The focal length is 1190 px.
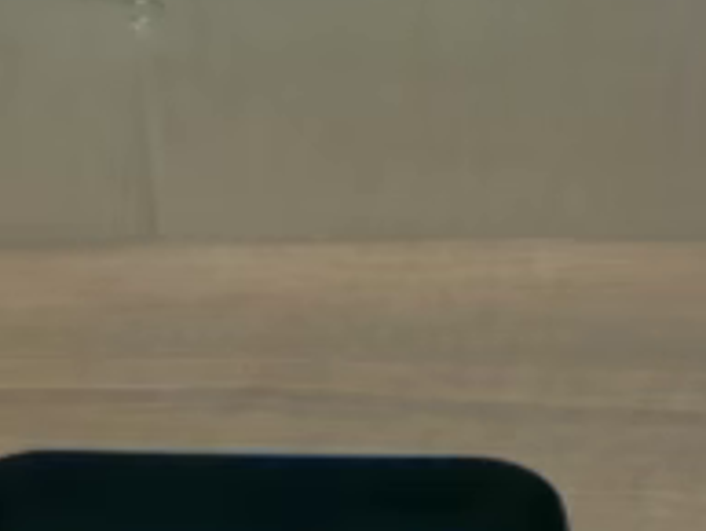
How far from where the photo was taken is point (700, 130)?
1.990 feet

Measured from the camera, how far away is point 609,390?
49.6cm

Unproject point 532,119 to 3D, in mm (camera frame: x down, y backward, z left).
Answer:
(-71, -607, -84)

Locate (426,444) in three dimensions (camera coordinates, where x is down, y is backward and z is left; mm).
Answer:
(68, -461, -26)

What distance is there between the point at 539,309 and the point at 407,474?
0.201 metres

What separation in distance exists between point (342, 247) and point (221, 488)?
265 mm

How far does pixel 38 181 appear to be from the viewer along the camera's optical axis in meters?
0.629

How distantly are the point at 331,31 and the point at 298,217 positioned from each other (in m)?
0.099

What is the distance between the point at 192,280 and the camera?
1.967 feet

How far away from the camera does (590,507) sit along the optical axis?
16.71 inches

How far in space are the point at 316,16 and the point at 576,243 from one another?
175mm

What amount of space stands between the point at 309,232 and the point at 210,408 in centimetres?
16.9

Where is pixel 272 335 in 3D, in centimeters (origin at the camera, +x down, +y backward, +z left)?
(3.2, -54.4, 3.8)

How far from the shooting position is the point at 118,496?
385 millimetres

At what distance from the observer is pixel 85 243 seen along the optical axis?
642mm

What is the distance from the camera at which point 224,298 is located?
581mm

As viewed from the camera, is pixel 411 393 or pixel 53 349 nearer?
pixel 411 393

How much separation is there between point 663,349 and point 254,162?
222mm

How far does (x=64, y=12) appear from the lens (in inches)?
23.36
